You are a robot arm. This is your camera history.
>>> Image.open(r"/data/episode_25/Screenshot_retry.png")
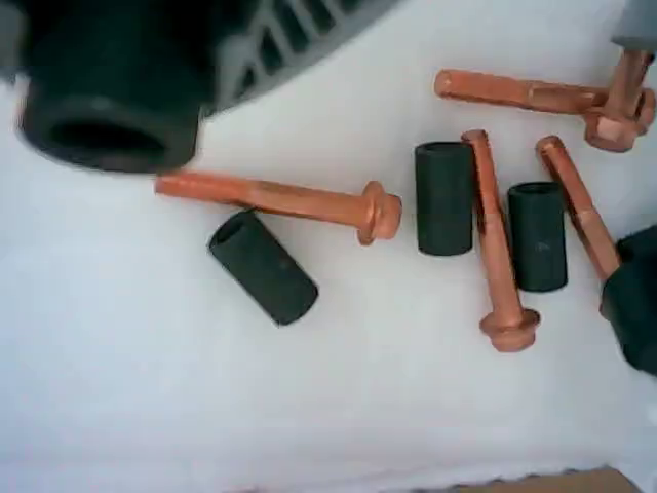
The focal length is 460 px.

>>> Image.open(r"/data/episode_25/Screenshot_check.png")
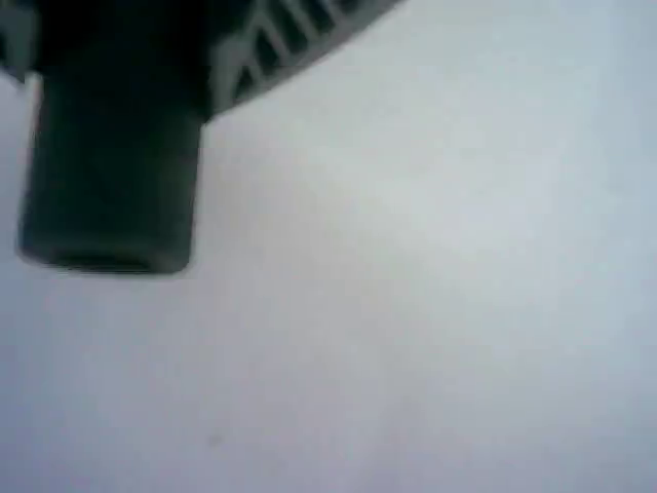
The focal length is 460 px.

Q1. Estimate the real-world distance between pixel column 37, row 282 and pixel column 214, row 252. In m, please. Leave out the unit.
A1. 0.062

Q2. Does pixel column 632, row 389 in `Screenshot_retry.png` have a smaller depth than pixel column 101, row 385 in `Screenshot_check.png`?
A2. No.

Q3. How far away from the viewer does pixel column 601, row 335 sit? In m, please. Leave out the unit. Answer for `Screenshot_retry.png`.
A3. 0.259

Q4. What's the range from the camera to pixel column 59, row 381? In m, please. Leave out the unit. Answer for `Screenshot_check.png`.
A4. 0.167

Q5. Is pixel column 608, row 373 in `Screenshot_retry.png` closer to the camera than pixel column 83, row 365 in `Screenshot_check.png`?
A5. No.

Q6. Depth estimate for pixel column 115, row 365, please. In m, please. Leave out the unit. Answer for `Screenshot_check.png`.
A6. 0.165

